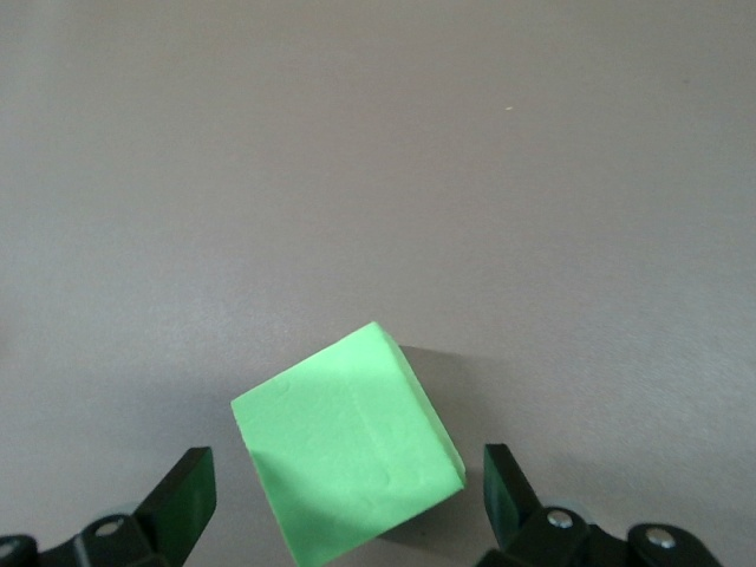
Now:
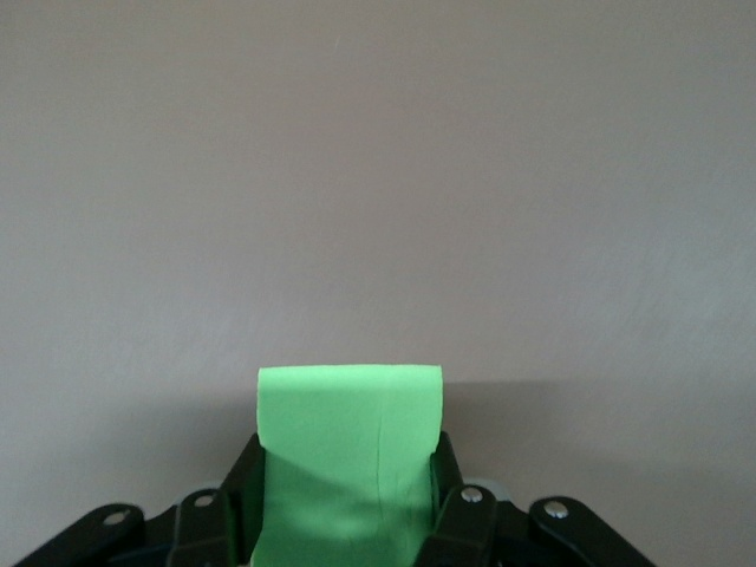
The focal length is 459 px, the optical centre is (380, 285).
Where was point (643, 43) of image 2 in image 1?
out of view
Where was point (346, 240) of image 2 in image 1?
[499, 350]
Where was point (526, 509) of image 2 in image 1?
on the gripper
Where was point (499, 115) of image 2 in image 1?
[708, 237]
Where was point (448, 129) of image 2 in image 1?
[641, 241]
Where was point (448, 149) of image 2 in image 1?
[639, 265]
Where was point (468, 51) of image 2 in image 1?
[675, 152]
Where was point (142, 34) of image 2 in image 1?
[268, 52]
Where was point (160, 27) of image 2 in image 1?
[290, 48]
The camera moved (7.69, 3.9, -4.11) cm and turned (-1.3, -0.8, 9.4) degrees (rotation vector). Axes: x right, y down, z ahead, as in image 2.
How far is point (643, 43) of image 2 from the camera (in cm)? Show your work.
Same point in image 1: out of view, so can't triangulate
Depth by eye ≈ 21.9 cm
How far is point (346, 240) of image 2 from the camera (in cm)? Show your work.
Same point in image 1: (499, 350)
Lens distortion: small
Without the rotation = (499, 350) rotated by (1.3, 0.8, -9.4) degrees = (514, 319)
Disparity in x = 514 − 346 = 168 px
Pixels from centre = 514 − 380 = 134 px
Depth = (focal length × move right − pixels from centre × move ahead) ÷ disparity = (459 × 7.69 − 134 × (-4.11)) ÷ 168 = (3529.71 − (-550.74)) ÷ 168 = 4080.45 ÷ 168 = 24.3 cm
